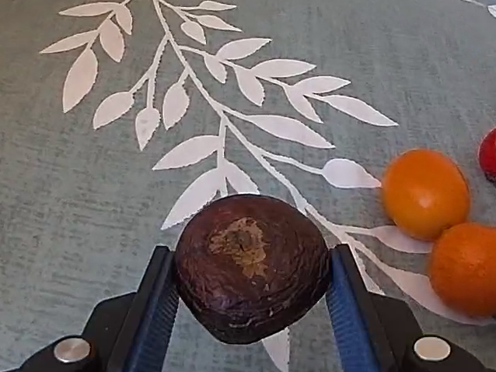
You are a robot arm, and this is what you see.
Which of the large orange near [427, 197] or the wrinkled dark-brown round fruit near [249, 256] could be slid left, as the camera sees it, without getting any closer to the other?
The wrinkled dark-brown round fruit.

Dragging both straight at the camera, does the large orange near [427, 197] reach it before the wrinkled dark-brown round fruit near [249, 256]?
No.

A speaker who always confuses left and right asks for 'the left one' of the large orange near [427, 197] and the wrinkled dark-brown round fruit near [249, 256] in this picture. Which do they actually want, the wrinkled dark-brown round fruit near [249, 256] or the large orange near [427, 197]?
The large orange.

